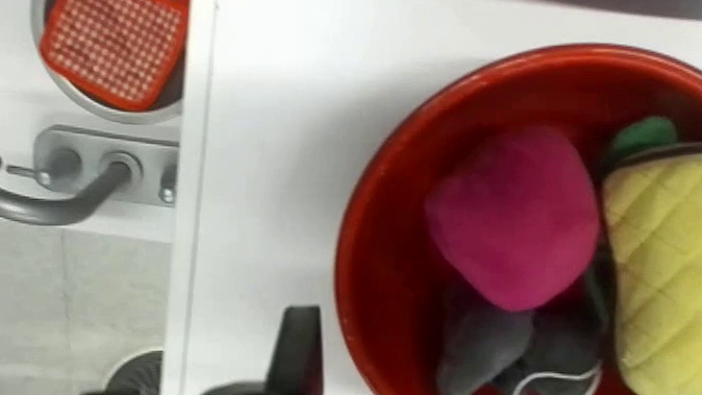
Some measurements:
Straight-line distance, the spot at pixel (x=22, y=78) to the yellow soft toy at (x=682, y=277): 61 cm.
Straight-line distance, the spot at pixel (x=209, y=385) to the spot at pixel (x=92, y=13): 44 cm.
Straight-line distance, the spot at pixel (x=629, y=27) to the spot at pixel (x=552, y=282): 11 cm.
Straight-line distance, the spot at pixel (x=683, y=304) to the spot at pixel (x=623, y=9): 12 cm.
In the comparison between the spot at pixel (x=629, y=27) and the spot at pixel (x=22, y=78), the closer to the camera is the spot at pixel (x=629, y=27).
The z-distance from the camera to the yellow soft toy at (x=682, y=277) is 23 cm.
